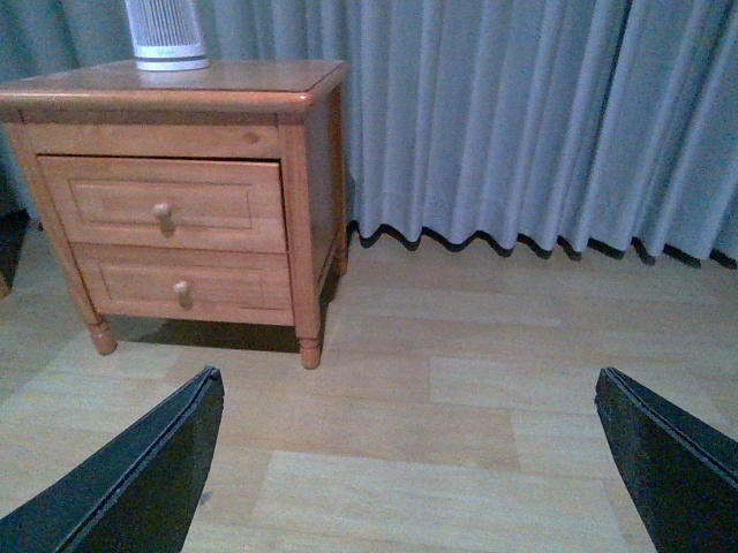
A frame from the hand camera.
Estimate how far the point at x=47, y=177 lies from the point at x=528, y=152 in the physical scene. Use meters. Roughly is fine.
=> Roughly 0.90 meters.
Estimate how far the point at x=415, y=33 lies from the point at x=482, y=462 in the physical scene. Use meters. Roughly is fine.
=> Roughly 0.81 meters.
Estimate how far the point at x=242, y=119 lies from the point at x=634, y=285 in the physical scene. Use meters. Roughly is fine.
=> Roughly 0.99 meters.
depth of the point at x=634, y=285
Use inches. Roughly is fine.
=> Approximately 44 inches.
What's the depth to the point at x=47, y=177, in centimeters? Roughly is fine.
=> Close to 69 centimeters.
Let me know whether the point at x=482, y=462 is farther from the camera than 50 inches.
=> no
